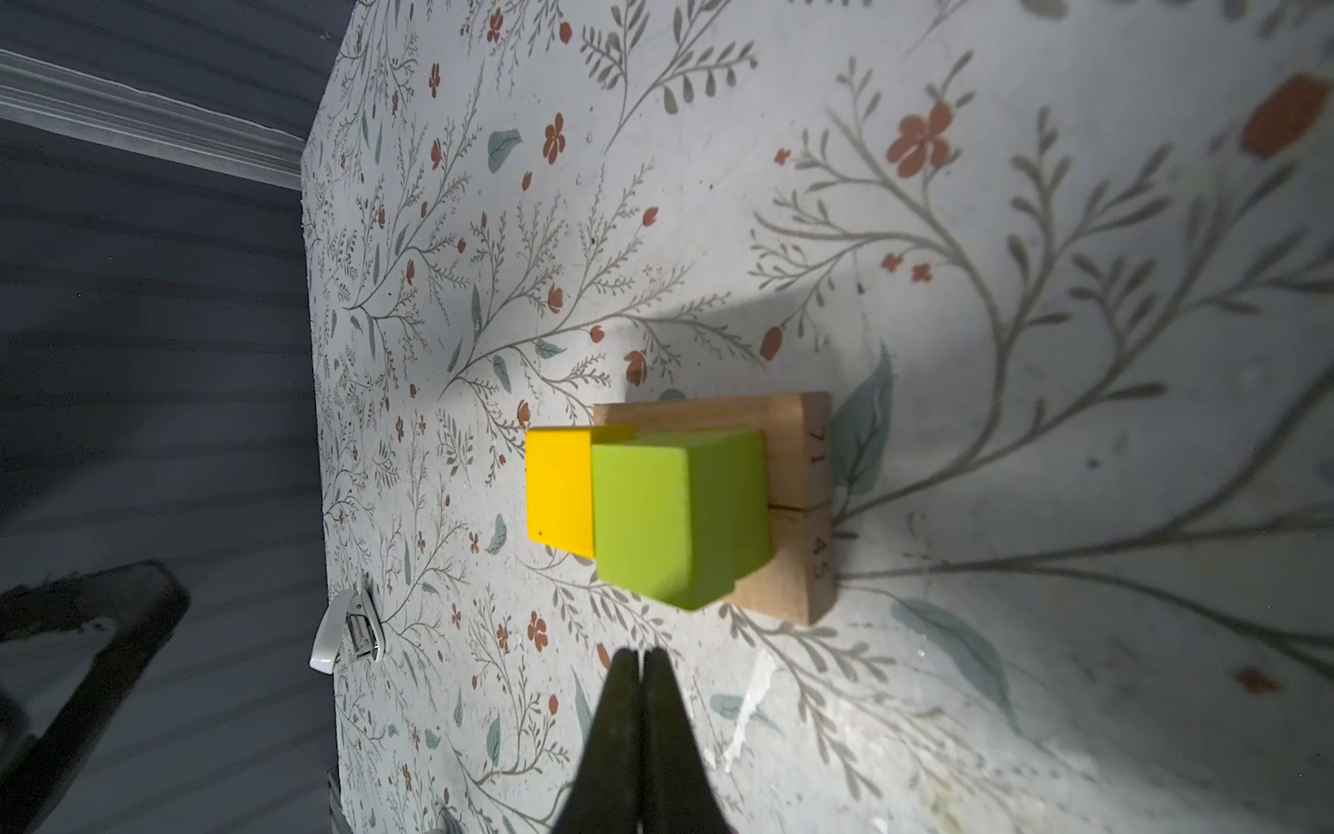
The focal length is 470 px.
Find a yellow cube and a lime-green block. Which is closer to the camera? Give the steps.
Yellow cube: at (558, 447), depth ~ 12.1 cm
Lime-green block: at (678, 484), depth ~ 9.1 cm
Compare the depths: 9.1 < 12.1
Closer: lime-green block
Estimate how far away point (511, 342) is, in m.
0.223
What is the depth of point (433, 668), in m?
0.310
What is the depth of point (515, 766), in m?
0.235
